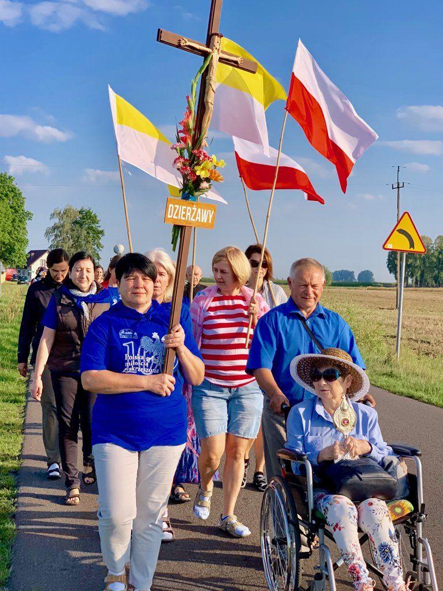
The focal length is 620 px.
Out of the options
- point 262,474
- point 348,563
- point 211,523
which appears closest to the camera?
point 348,563

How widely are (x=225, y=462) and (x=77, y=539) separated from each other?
3.74ft

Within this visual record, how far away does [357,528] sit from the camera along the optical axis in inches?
120

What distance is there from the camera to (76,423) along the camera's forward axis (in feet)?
17.2

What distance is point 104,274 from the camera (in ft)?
36.0

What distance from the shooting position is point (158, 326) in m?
3.44

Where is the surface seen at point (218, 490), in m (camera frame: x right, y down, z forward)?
(-0.02, 1.66, 5.33)

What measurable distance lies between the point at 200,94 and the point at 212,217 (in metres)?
0.73

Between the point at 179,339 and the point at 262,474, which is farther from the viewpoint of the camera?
the point at 262,474

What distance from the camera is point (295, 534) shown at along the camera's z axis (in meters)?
3.15

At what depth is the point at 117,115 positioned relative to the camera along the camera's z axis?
5.27 metres

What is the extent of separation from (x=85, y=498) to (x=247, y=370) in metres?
1.96

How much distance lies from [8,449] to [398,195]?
43145mm

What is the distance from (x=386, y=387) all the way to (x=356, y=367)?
6574 millimetres

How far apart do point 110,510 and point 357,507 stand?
4.10 feet

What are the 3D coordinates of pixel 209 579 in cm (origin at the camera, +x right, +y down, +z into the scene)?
(-7, 166, 365)

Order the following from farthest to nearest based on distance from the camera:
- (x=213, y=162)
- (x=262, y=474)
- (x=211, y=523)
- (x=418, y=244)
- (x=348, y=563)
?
(x=418, y=244) → (x=262, y=474) → (x=211, y=523) → (x=213, y=162) → (x=348, y=563)

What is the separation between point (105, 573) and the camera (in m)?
3.72

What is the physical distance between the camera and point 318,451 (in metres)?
3.52

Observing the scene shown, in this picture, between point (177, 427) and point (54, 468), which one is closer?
point (177, 427)

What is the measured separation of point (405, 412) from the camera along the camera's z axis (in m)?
8.03

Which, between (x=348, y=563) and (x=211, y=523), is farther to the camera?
(x=211, y=523)

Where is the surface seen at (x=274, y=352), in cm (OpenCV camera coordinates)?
(35, 38, 413)
